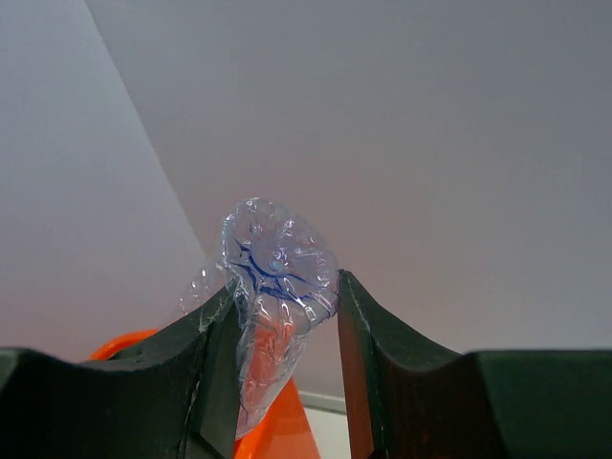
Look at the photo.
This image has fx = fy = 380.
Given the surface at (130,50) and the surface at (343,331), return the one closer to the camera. surface at (343,331)
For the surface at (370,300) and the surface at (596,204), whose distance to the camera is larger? surface at (596,204)
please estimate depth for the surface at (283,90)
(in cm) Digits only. 51.1
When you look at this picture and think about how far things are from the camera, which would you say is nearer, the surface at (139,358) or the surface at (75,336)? surface at (139,358)
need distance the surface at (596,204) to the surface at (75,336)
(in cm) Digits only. 68.5
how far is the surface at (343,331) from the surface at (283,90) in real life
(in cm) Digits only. 45.3
